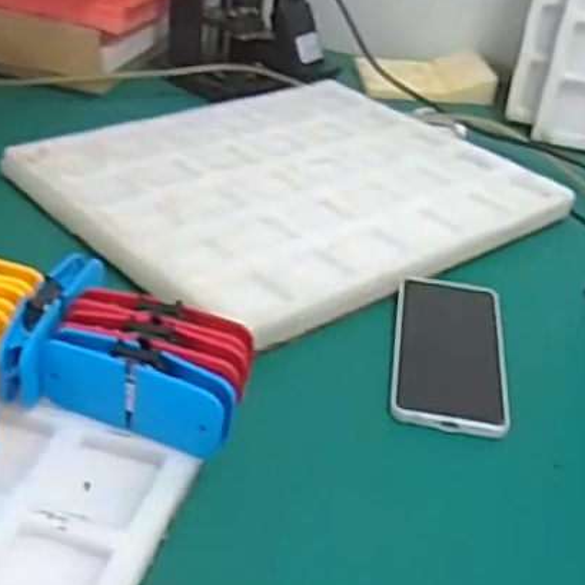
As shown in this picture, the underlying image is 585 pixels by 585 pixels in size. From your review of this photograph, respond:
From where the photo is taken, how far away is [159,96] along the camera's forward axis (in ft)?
3.35

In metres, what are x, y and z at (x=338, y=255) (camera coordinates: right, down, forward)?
(0.038, -0.031, 0.711)

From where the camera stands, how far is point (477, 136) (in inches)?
39.37

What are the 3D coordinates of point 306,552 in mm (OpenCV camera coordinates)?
(9, 156, 518)

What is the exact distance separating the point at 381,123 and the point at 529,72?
21.7 centimetres

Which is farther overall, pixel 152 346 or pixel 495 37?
pixel 495 37

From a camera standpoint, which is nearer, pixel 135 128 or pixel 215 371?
pixel 215 371

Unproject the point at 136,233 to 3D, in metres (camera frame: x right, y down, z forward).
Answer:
(-0.127, -0.048, 0.694)

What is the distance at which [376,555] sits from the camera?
0.52 meters

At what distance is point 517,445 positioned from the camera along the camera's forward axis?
55.8 cm

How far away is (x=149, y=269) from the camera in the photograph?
2.158 feet

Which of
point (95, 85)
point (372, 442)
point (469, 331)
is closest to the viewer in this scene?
point (372, 442)

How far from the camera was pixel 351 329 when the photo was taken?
2.133ft

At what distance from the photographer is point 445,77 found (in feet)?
3.76

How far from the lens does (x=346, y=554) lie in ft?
1.71

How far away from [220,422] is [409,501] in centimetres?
14.1

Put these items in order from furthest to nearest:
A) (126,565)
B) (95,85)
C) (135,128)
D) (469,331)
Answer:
(95,85), (135,128), (469,331), (126,565)

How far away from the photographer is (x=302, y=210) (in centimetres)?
75.8

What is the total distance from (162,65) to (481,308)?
58.0cm

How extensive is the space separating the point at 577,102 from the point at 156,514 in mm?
758

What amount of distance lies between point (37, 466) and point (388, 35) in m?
0.90

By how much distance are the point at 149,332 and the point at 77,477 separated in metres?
0.09

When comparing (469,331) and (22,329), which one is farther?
(469,331)
